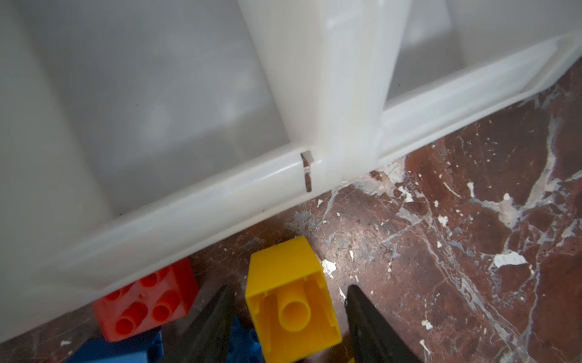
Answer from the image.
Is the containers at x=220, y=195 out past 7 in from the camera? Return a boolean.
False

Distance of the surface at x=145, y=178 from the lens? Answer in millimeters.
About 107 mm

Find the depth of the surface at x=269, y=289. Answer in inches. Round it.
About 3 in

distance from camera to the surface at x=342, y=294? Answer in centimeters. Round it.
About 13 cm

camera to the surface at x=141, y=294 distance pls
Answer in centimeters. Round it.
About 10 cm

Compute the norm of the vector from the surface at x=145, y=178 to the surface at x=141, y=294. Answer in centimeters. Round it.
About 5 cm

